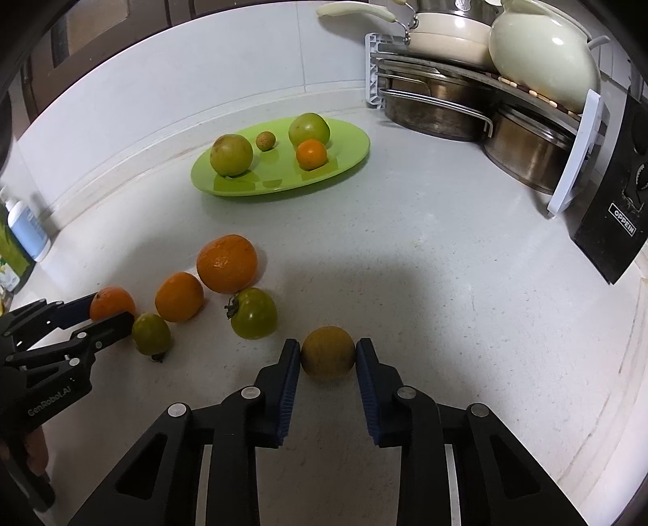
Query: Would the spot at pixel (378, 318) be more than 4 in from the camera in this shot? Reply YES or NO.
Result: YES
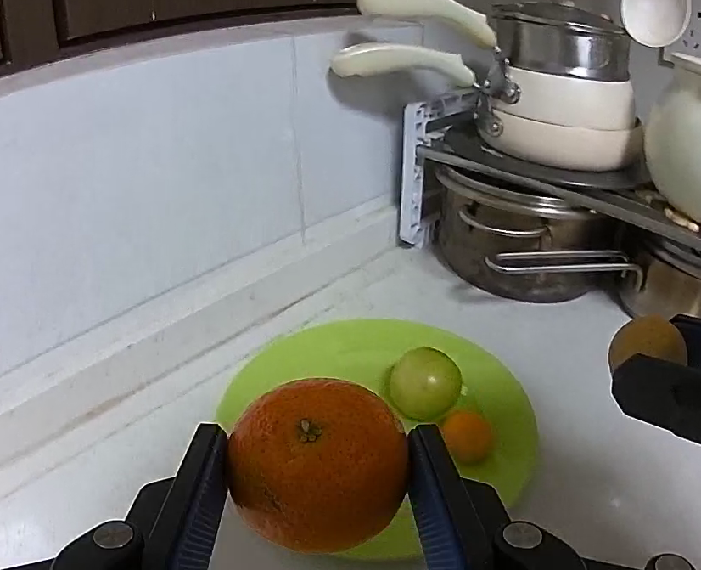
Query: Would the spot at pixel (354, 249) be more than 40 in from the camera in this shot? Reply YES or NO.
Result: NO
